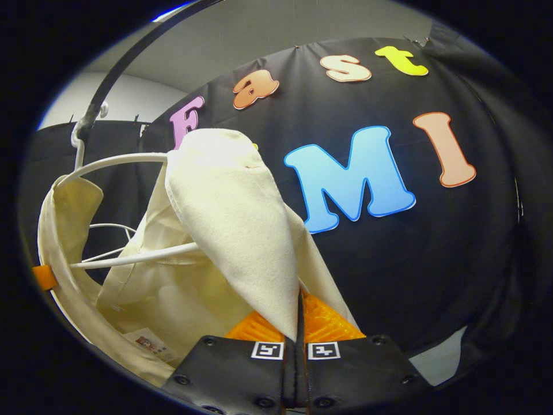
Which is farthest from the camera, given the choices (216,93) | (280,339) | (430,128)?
(216,93)

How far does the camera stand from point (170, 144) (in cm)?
80.6

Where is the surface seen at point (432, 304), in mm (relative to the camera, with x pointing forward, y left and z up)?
(387, -555, -402)

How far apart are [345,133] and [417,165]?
24.6 cm

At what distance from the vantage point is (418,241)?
413mm

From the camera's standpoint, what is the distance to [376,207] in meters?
0.459

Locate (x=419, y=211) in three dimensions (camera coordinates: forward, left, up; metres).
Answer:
(0.408, -0.406, -0.009)

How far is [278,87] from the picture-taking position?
0.586m

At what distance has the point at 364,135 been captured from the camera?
46.4cm

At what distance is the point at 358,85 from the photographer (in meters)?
0.468

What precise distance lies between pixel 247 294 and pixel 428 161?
58.6 cm

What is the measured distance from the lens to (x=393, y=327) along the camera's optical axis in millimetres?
441

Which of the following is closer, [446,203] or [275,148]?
[446,203]

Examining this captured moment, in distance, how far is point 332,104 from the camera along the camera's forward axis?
20.03 inches

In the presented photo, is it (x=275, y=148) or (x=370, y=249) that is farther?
(x=275, y=148)

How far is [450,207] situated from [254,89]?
0.886m

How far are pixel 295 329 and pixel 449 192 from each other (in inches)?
23.15

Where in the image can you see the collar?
(63, 230)
